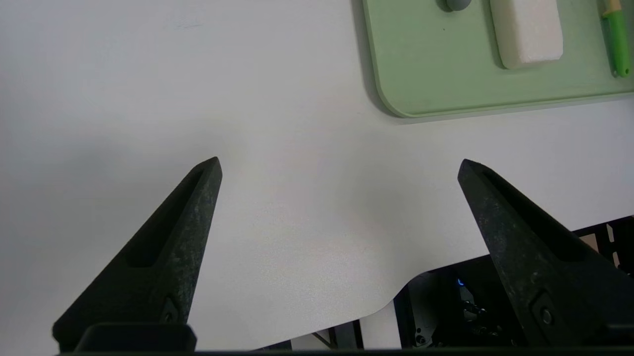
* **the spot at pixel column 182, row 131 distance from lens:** 0.244 metres.
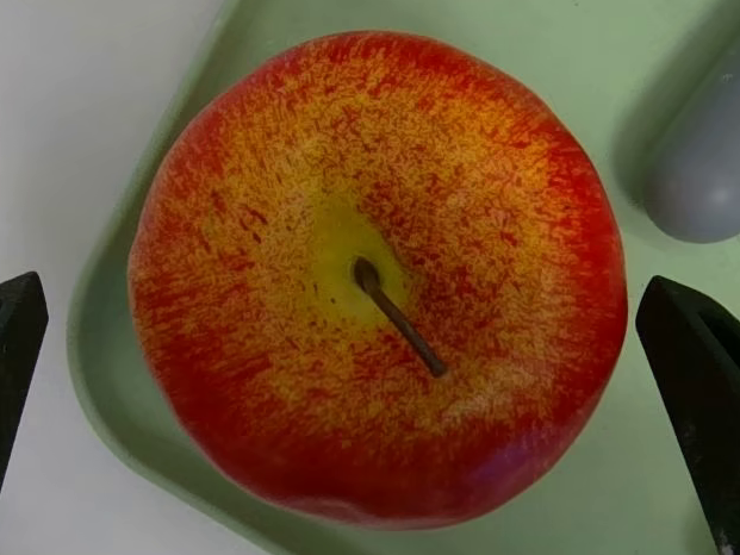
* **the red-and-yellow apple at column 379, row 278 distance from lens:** 0.114 metres.
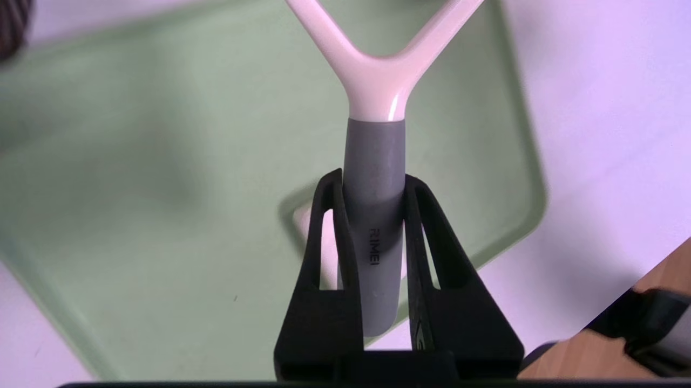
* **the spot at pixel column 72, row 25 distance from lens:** 0.191 metres.
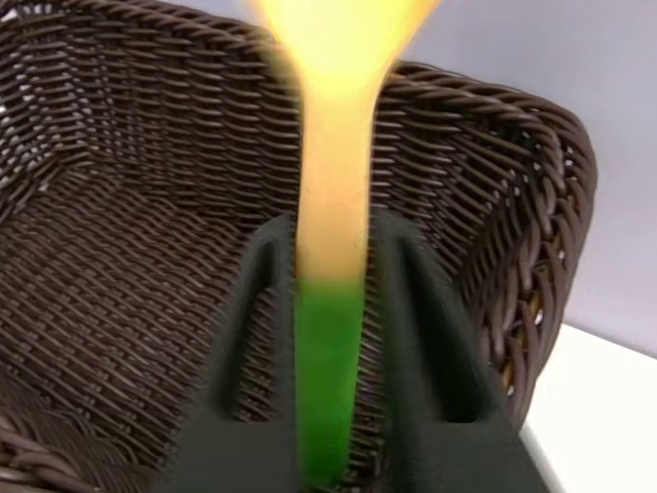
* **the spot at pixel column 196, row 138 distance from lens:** 0.302 metres.
